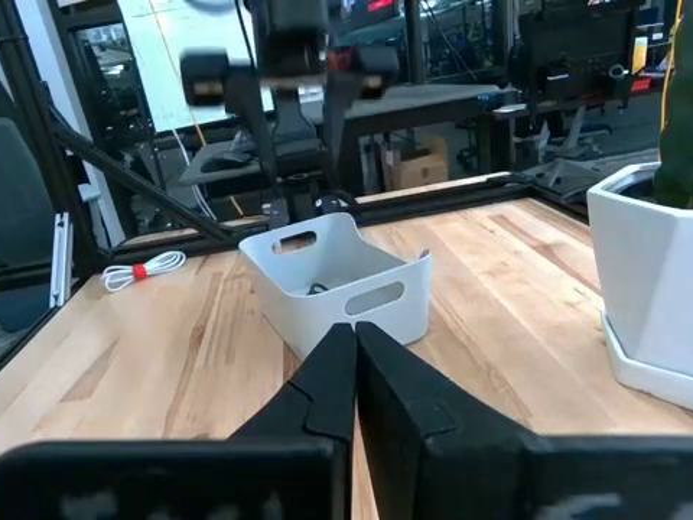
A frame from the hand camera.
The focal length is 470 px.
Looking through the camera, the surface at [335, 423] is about 0.06 m away.
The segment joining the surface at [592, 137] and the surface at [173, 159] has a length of 2.74 m.
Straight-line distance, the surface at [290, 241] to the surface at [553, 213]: 0.39 m.
